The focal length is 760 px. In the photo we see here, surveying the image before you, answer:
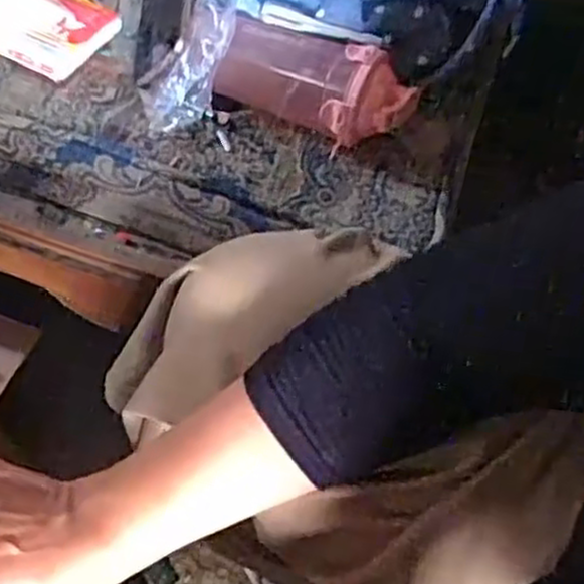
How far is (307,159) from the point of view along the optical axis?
66.5cm

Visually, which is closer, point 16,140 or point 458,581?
point 458,581

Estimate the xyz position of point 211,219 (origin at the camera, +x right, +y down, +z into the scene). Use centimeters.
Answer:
(-6.9, -6.2, 64.3)

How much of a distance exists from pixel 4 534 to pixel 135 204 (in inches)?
13.76

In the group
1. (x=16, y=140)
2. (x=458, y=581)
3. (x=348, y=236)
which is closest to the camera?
(x=458, y=581)

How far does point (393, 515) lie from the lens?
0.443 m

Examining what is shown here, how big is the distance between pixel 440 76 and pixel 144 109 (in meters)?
0.273

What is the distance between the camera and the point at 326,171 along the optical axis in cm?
66.3

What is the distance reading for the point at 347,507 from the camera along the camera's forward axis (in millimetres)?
447

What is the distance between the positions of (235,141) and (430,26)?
0.655ft

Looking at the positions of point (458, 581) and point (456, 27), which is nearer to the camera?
point (458, 581)

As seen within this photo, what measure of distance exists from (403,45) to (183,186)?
0.768ft

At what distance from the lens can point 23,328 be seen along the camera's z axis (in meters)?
0.803

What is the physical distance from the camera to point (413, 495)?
17.25 inches

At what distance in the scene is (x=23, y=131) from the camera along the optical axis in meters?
0.640

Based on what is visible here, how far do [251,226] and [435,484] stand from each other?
0.926 feet

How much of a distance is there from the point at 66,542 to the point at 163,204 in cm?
34.0

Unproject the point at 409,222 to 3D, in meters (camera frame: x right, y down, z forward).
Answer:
(0.097, -0.059, 0.649)

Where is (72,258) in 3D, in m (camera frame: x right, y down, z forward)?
(-0.198, -0.030, 0.675)

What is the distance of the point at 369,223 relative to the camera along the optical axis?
64.1 centimetres

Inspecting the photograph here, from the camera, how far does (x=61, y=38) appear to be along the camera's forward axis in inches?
26.04

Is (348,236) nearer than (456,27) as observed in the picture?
Yes

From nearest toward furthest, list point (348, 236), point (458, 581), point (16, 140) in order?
point (458, 581) < point (348, 236) < point (16, 140)
